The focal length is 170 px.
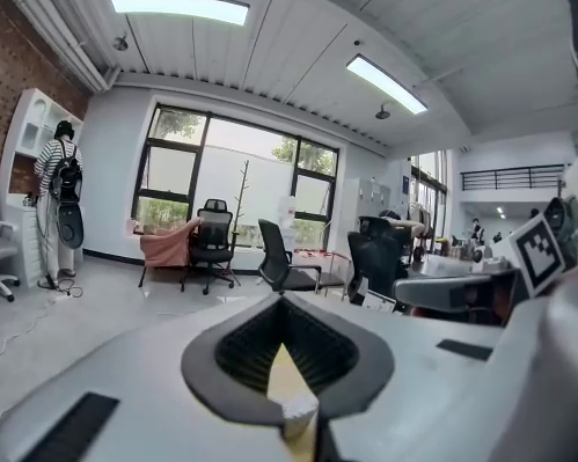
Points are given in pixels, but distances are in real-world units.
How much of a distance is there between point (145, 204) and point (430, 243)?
26.785ft

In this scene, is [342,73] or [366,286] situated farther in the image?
[342,73]

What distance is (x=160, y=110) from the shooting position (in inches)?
82.91

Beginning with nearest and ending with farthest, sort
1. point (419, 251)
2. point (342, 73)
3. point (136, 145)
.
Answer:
point (342, 73)
point (136, 145)
point (419, 251)

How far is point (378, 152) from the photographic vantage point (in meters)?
3.455

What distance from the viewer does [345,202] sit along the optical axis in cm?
321.2

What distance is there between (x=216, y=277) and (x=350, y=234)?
181.8 cm

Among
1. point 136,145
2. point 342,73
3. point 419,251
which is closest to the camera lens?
point 342,73

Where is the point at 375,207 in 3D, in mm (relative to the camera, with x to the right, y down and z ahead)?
(1660, -410, 3145)

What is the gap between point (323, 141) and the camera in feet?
10.540

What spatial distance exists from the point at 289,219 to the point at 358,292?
1.469m

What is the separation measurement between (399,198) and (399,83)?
3258mm

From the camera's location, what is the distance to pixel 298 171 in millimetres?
3192

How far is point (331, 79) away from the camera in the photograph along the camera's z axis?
1.790 meters

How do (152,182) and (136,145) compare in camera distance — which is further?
(152,182)

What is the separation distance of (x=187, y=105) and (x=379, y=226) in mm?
3293

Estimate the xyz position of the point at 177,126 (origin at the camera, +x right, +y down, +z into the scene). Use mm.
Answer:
(-1892, -1738, 2293)

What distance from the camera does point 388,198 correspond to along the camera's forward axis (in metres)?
3.262

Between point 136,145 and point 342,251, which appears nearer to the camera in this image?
point 136,145

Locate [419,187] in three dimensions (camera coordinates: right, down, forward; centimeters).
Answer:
(421.3, -128.2, 479.5)

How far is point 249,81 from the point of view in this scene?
1.988m

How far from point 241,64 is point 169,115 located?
1.587m

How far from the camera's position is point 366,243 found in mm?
1408
